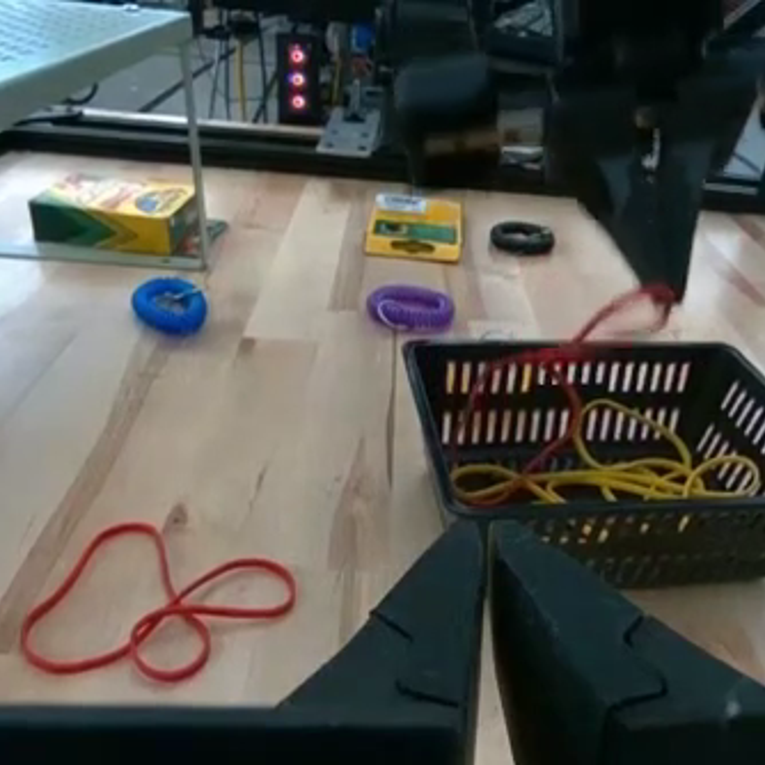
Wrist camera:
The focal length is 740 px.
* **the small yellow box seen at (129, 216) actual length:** 112 millimeters
